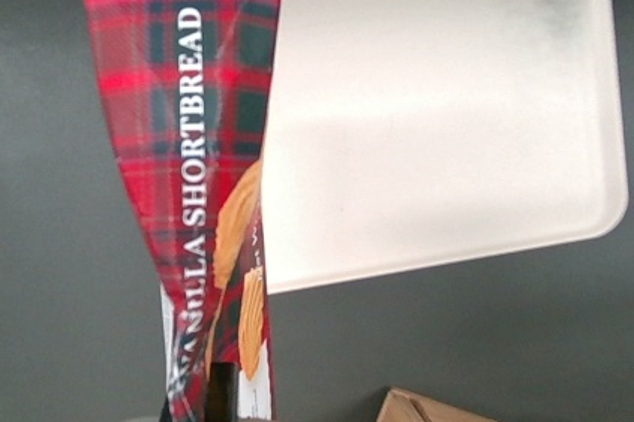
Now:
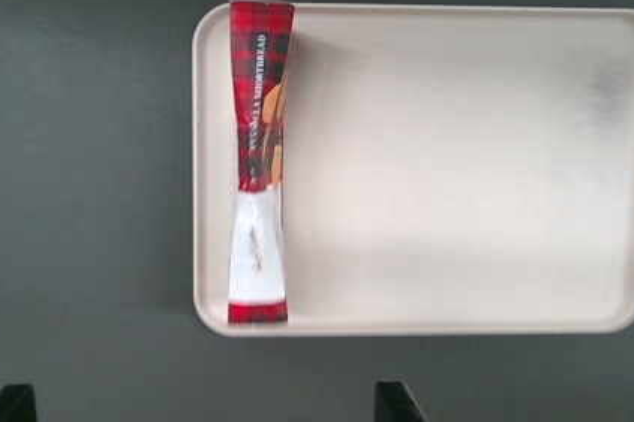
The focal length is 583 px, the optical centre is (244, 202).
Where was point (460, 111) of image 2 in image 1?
[417, 49]
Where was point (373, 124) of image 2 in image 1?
[336, 76]
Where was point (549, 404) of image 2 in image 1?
[553, 316]
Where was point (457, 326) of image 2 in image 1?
[451, 256]
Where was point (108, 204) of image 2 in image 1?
[99, 196]
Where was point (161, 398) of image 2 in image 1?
hidden
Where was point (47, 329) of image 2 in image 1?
[63, 324]
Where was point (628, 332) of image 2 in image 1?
[618, 234]
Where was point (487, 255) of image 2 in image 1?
[468, 182]
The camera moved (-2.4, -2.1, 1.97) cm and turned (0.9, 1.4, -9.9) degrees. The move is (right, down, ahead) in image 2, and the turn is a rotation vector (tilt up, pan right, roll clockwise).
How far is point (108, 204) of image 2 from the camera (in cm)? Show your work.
In image 1: (99, 196)
Lens distortion: small
Without the rotation = (99, 196) rotated by (-0.9, -1.4, 9.9) degrees = (86, 179)
Disparity in y = 179 - 204 = -25 px
Pixels from centre = 179 - 202 = -23 px
Depth = (focal length × move down - pixels from centre × move ahead) / disparity = (583 × (-2.1) - (-23) × 1.97) / (-25) = (-1224.3 - (-45.31)) / (-25) = -1178.99 / (-25) = 47.2 cm
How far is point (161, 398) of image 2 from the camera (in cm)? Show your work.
In image 1: hidden, so can't triangulate
Depth by eye ≈ 49.5 cm
